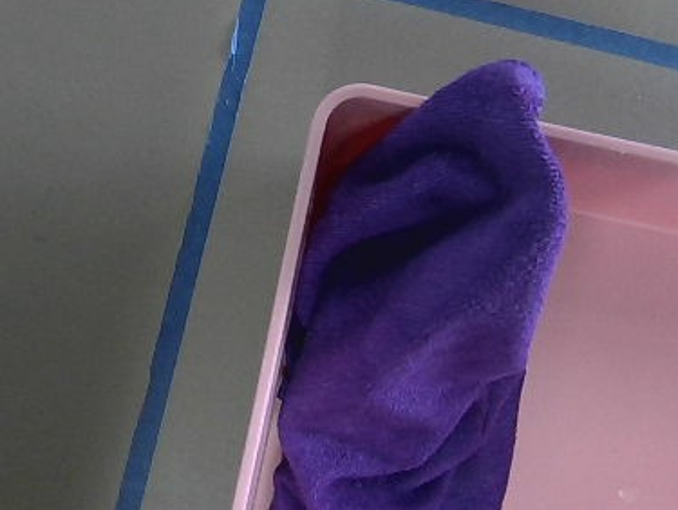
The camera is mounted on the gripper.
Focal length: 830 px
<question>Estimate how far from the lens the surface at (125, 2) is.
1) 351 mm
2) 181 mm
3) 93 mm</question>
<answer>1</answer>
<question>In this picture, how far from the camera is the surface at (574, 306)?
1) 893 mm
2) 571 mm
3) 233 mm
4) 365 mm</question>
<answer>4</answer>
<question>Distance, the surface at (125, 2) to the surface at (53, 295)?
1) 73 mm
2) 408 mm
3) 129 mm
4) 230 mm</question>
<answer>3</answer>
